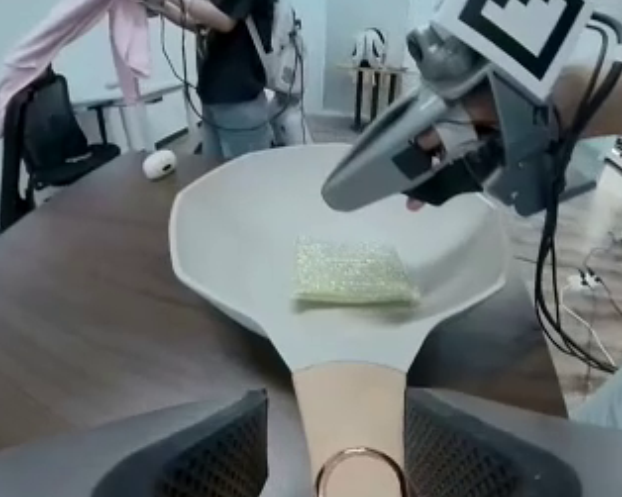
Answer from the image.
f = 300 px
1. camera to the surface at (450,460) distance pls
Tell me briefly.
Depth: 8.2cm.
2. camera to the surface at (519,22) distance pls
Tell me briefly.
Depth: 9.7cm.
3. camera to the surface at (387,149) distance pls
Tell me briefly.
Depth: 16.0cm.
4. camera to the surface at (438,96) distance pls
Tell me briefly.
Depth: 13.8cm.
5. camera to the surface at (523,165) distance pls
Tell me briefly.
Depth: 14.5cm.
